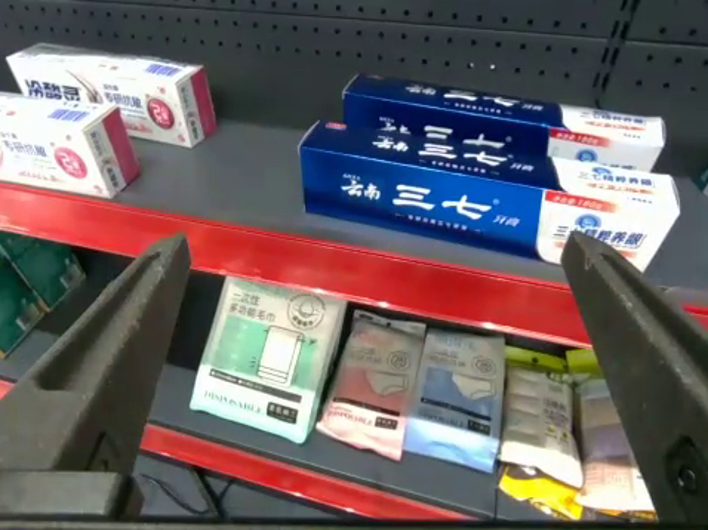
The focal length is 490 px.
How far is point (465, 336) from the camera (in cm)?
76.9
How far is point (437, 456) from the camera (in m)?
0.67
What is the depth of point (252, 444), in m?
0.67
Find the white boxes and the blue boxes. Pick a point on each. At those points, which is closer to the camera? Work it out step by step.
White boxes: pixel (12, 136), depth: about 36.6 cm
Blue boxes: pixel (486, 193), depth: about 30.2 cm
Depths: 30.2 < 36.6
Answer: blue boxes
